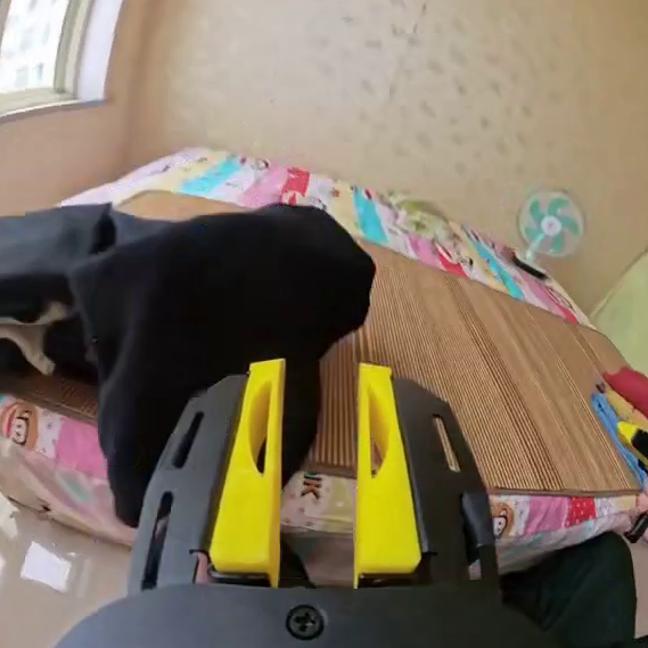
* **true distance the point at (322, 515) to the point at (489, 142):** 203.4 cm
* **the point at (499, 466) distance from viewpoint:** 46.8 cm
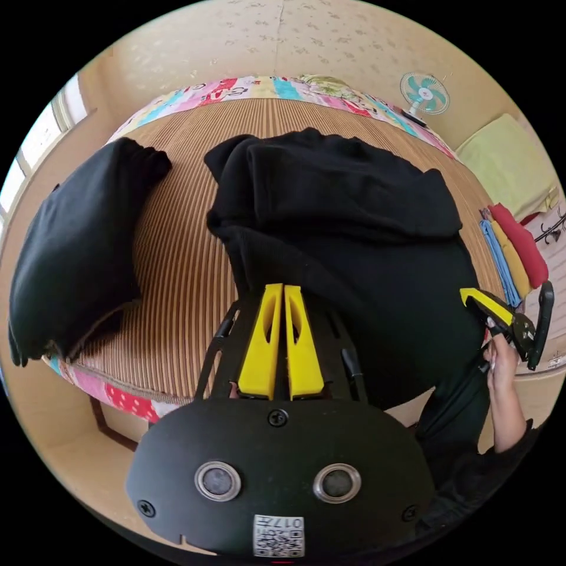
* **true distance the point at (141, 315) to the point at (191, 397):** 12.6 cm
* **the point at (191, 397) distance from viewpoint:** 15.1 cm
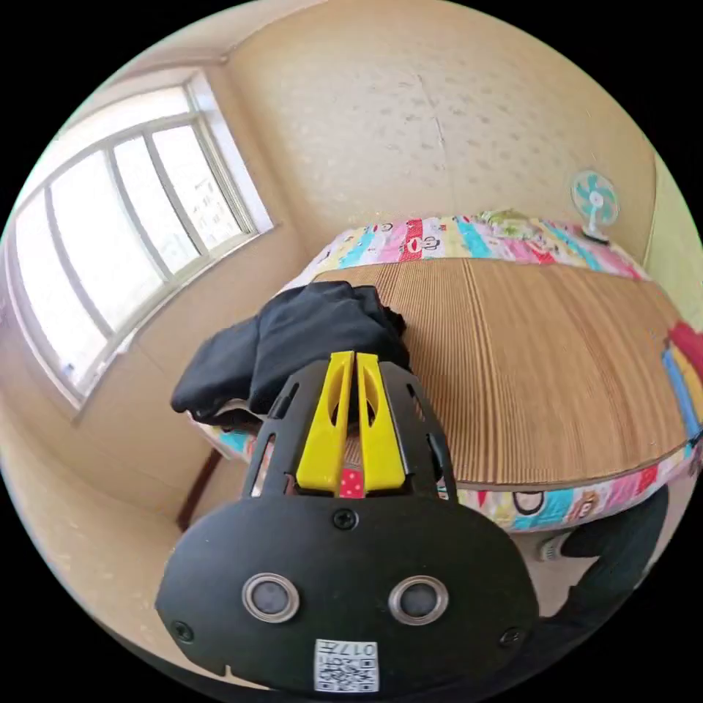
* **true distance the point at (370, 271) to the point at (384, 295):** 25.2 cm
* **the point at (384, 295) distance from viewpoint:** 75.5 cm
